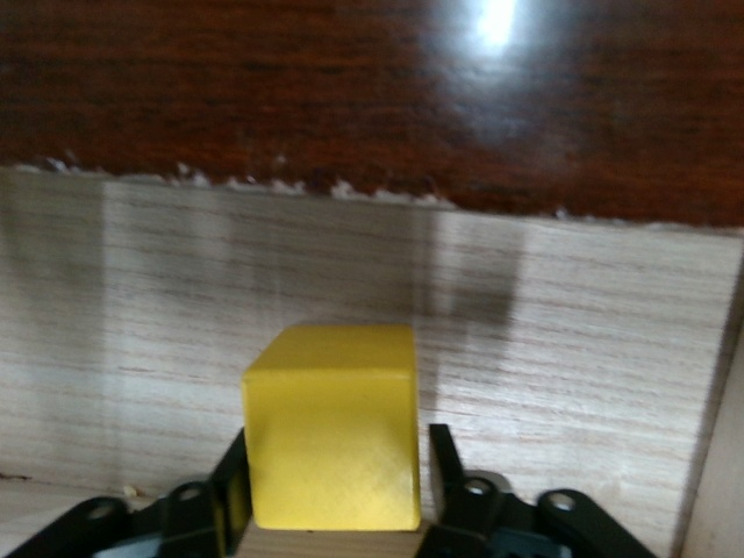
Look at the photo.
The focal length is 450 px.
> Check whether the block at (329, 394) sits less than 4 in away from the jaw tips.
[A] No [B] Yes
B
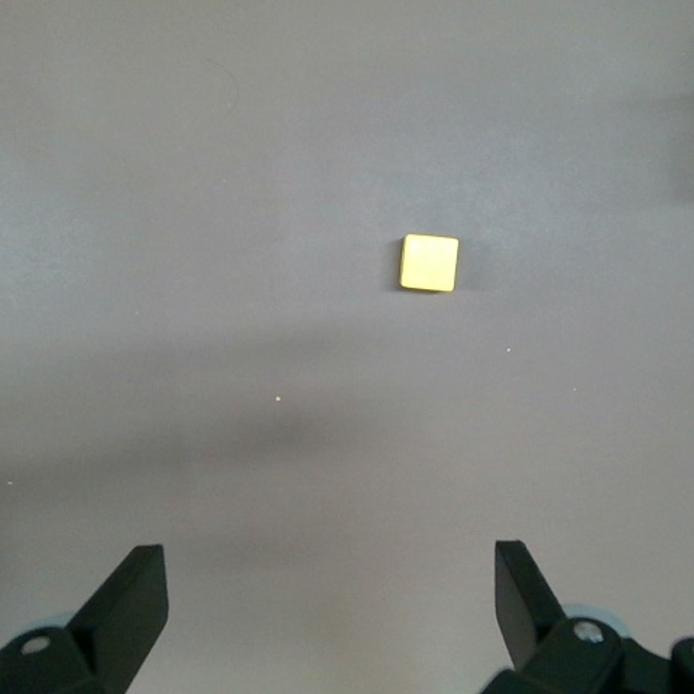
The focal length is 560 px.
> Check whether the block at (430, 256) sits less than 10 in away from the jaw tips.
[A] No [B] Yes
A
